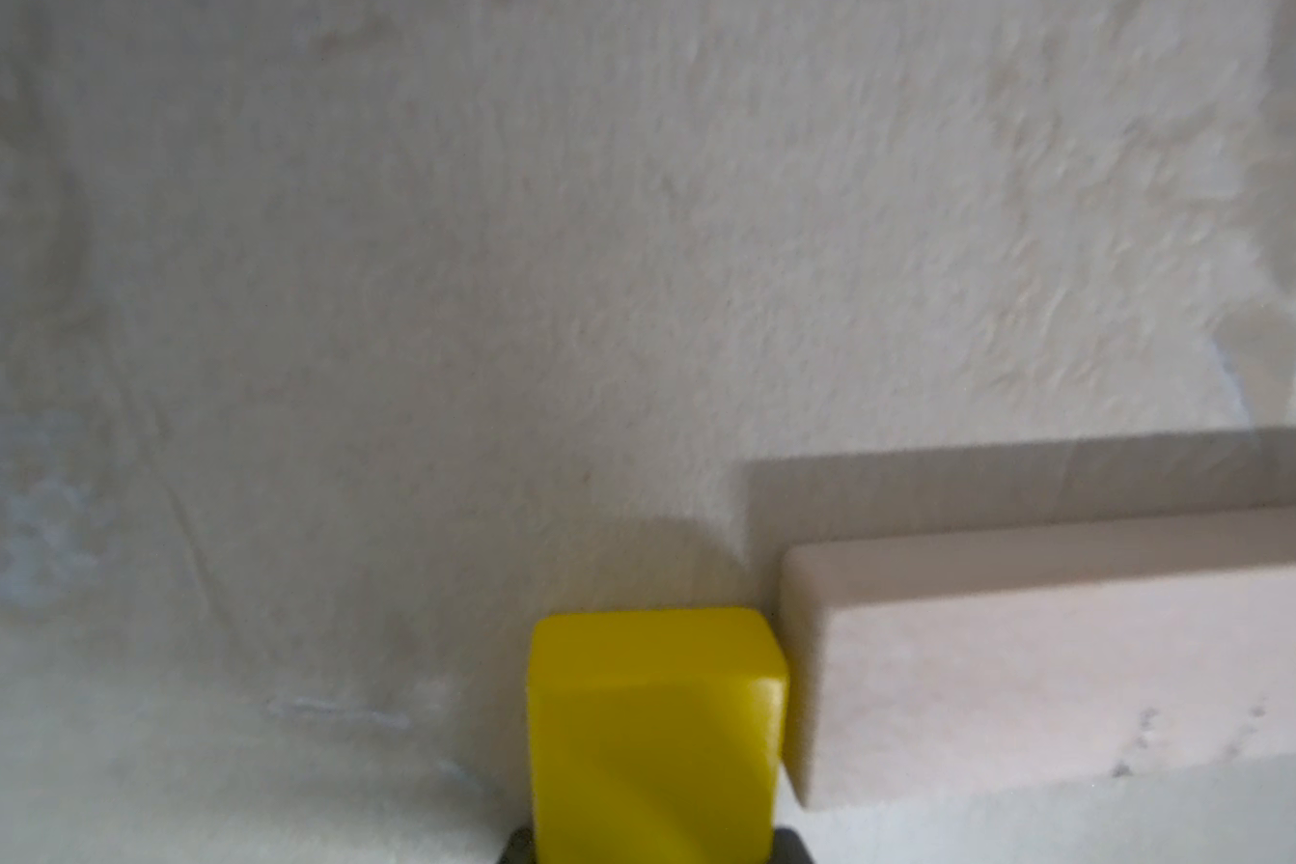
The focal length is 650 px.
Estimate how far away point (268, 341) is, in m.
0.07
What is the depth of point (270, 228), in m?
0.06
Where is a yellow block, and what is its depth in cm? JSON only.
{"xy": [656, 689], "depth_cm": 7.2}
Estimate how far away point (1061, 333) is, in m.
0.08
